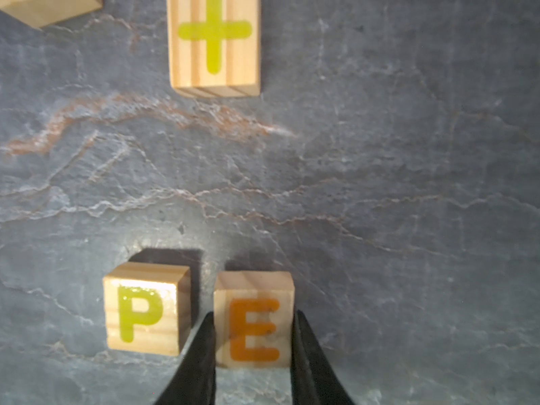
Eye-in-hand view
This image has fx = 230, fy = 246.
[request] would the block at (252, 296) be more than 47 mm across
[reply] no
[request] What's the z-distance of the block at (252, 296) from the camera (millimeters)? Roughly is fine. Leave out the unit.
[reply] 82
